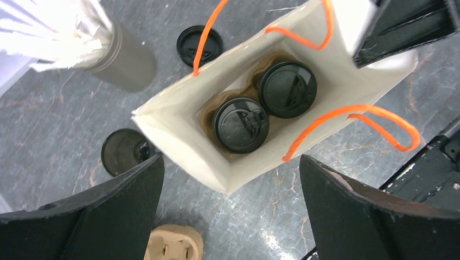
Q1. Which way should the end effector shift to line up with the grey straw cup located at <125, 67>, left or right?
A1. Left

Q2. What's the distance from the claw tips to the black lid located at <299, 85> (millimetres)?
A2. 218 millimeters

Q3. What's the approach distance from the fingertips to the grey straw cup located at <125, 67> (millimetres)?
A3. 266 millimeters

